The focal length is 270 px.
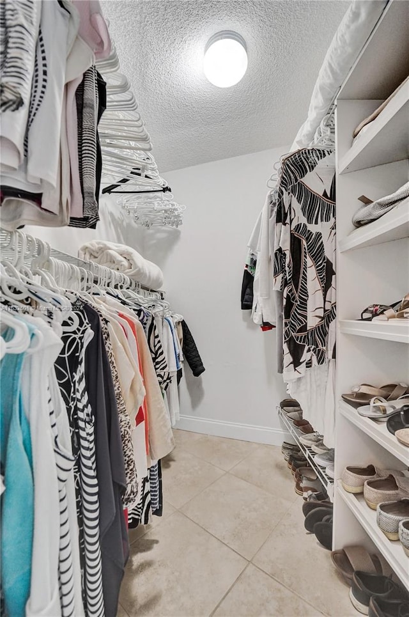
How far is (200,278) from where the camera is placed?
7.87ft

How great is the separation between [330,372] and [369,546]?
2.29ft

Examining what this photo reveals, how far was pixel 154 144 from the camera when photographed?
2049 millimetres

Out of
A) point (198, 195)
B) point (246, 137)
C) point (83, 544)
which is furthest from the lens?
point (198, 195)

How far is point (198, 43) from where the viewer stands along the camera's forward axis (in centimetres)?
128

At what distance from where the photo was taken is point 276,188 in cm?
142

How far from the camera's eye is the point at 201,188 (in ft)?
7.75

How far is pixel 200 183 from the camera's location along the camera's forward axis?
2361mm

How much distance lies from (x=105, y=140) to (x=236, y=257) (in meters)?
1.39

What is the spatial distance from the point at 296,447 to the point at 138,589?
123 cm

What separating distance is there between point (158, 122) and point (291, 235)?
129 centimetres

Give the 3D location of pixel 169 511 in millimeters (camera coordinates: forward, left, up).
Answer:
(1452, 194, -1107)

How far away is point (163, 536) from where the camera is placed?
50.6 inches

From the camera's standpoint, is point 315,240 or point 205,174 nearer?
point 315,240

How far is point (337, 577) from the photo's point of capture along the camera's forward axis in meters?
1.05

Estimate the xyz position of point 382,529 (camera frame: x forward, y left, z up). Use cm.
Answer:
(82, -55, -68)

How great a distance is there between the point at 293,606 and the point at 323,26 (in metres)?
2.37

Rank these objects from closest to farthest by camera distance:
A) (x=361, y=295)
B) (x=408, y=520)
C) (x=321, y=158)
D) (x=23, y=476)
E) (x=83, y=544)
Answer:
(x=23, y=476), (x=83, y=544), (x=408, y=520), (x=361, y=295), (x=321, y=158)

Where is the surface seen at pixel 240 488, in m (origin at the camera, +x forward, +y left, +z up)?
(1.62, -0.22, -1.10)

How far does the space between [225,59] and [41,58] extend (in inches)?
44.9

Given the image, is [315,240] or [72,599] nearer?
[72,599]

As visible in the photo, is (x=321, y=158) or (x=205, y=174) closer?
(x=321, y=158)

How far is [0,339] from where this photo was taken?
44 cm
